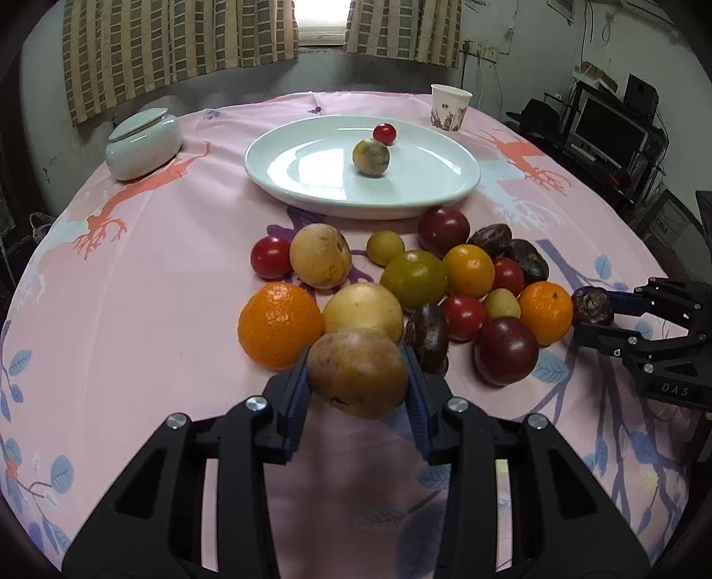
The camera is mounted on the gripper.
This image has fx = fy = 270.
<question>width of the brown fruit at pixel <357, 373>?</question>
<answer>36 millimetres</answer>
<question>Please tell me the depth of the paper cup as seen from the camera.</question>
<answer>361 millimetres</answer>
<question>What's the camera depth reading for the white plate?</question>
<answer>268 millimetres</answer>
<question>Between the pale yellow fruit at pixel <363, 310> and the lidded pale bowl, which is further from where the shot was taken?</question>
<answer>the lidded pale bowl</answer>
<question>What's the camera's distance to the cherry tomato?</question>
<answer>325 millimetres</answer>
<question>Which is closer: the brown fruit at pixel <357, 373>, the mottled green-brown fruit at pixel <370, 157>?</question>
<answer>the brown fruit</answer>
